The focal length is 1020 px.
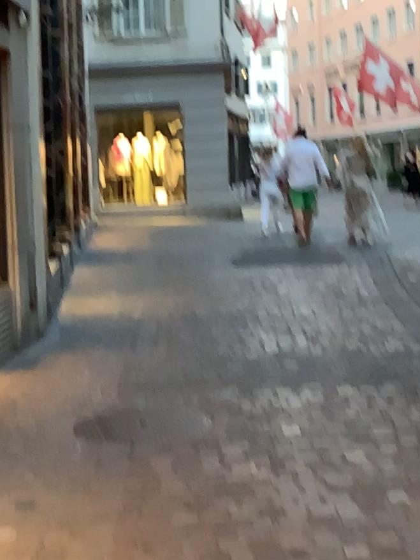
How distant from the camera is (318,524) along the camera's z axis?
12.5 ft

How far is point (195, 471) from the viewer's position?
14.8ft

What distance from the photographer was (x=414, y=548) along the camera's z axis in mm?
3598

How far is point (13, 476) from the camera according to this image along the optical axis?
4445 millimetres

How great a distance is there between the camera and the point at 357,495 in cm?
412

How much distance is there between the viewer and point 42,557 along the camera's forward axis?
3559 mm

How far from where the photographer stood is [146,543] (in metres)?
3.66
